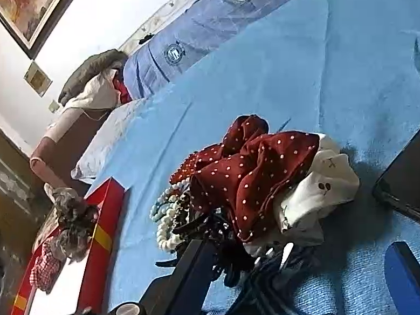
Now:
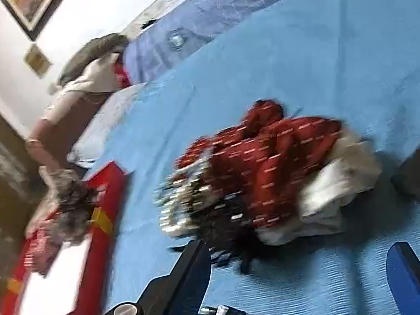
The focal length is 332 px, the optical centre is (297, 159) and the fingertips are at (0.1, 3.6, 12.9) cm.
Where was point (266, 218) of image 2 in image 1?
[247, 232]
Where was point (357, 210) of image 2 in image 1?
[337, 221]
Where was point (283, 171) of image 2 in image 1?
[260, 187]
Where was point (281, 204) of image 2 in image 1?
[260, 219]
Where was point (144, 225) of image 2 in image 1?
[142, 240]
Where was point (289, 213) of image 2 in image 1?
[268, 227]
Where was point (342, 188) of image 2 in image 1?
[317, 201]
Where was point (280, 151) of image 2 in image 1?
[256, 168]
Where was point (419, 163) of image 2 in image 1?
[398, 172]
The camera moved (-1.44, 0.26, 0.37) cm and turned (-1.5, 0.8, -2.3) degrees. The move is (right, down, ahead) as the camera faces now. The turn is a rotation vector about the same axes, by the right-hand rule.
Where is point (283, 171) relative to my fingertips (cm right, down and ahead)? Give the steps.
Same point in image 1: (260, 187)
Lens distortion: small
Without the rotation = (260, 187) rotated by (1.5, -0.8, 2.3) degrees = (254, 177)
Parallax in x = 254 - 283 = -29 px
Pixels from centre = 254 - 297 = -43 px
Depth = (focal length · move right - pixels from centre · move ahead) / parallax = (332 · (-1.44) - (-43) · 0.37) / (-29) = (-478.08 - (-15.91)) / (-29) = -462.17 / (-29) = 15.9 cm
Right of the camera = (x - centre x) · depth / focal length = (283 - 297) · 15.9 / 332 = -0.7 cm
Down from the camera = (y - centre y) · depth / focal length = (171 - 159) · 15.9 / 332 = 0.6 cm
Offset = (right, down, depth) - fingertips = (-0.7, 0.6, 15.9) - (0.1, 3.6, 12.9) = (-0.8, -3.0, 3.0) cm
Between the fingers? no
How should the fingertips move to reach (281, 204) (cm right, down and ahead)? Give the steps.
Same point in image 1: (260, 219)
Lens distortion: small
Without the rotation = (260, 219) rotated by (1.5, -0.8, 2.3) degrees = (253, 209)
Parallax in x = 253 - 281 = -28 px
Pixels from centre = 253 - 297 = -44 px
Depth = (focal length · move right - pixels from centre · move ahead) / parallax = (332 · (-1.44) - (-44) · 0.37) / (-28) = (-478.08 - (-16.28)) / (-28) = -461.8 / (-28) = 16.5 cm
Right of the camera = (x - centre x) · depth / focal length = (281 - 297) · 16.5 / 332 = -0.8 cm
Down from the camera = (y - centre y) · depth / focal length = (204 - 159) · 16.5 / 332 = 2.2 cm
Offset = (right, down, depth) - fingertips = (-0.8, 2.2, 16.5) - (0.1, 3.6, 12.9) = (-0.9, -1.4, 3.6) cm
Between the fingers? no
